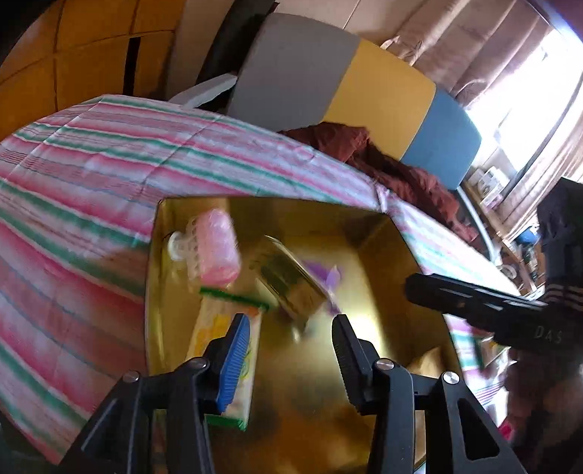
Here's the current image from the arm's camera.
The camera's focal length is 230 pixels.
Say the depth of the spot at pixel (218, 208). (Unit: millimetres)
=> Around 215 mm.
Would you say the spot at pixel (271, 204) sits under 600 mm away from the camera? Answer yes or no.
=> Yes
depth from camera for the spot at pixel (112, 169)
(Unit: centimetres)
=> Its depth is about 24.2 cm.
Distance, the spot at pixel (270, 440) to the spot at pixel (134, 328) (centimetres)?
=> Straight line: 14.6 cm.
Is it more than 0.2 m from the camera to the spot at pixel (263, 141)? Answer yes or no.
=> Yes
